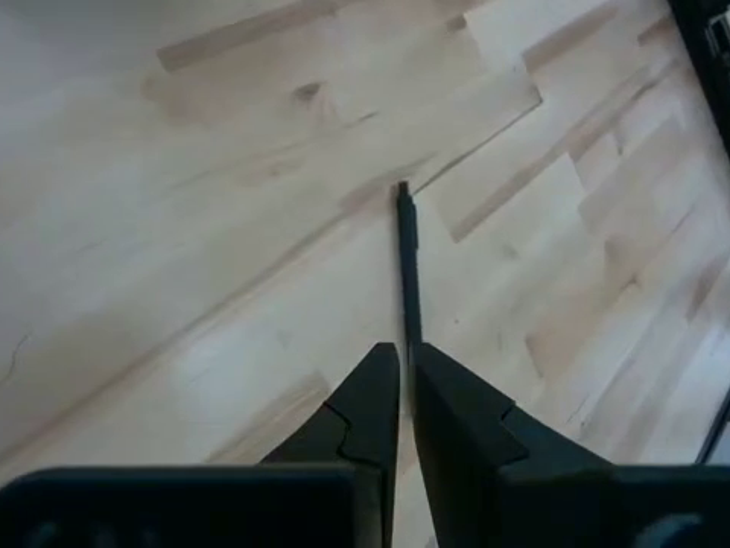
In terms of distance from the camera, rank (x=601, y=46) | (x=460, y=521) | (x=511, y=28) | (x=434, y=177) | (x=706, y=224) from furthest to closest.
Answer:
1. (x=706, y=224)
2. (x=601, y=46)
3. (x=511, y=28)
4. (x=434, y=177)
5. (x=460, y=521)

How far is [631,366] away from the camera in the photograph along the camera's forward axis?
444 millimetres

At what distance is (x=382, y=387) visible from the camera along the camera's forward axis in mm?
81

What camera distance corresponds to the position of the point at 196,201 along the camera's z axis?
0.241m

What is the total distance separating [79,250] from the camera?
0.210 metres

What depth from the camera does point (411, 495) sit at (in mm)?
292

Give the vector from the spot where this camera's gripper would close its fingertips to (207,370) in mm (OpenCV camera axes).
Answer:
(-84, 25, 125)

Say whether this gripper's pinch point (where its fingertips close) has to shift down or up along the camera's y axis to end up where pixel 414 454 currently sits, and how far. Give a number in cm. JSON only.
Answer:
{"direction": "down", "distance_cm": 8.8}

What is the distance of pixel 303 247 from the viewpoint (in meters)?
0.271

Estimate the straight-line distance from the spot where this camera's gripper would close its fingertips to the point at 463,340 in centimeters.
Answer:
23.0

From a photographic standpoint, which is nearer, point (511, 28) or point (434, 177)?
point (434, 177)

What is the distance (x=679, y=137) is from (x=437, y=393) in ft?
1.989

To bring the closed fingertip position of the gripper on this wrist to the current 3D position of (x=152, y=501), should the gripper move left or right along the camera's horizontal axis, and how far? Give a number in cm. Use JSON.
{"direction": "left", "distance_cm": 2.4}

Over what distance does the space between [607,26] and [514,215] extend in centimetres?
26.3

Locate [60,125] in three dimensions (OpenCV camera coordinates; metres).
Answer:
(-0.132, -0.064, 0.211)

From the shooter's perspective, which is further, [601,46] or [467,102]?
[601,46]

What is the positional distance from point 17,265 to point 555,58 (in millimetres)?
429

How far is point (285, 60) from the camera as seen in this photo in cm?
27.9

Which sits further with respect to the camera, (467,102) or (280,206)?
(467,102)

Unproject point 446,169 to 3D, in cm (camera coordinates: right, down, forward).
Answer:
(5.6, -7.1, 34.0)

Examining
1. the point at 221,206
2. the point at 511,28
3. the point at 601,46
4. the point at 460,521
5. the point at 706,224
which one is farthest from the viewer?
the point at 706,224

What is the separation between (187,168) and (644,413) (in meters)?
0.437

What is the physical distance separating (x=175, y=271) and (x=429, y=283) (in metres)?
0.158

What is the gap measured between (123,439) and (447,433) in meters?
0.186

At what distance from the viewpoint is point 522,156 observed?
390 mm

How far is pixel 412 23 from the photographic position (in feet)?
1.111

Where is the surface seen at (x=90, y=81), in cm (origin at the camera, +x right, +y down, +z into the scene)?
(-12.4, -8.7, 22.0)
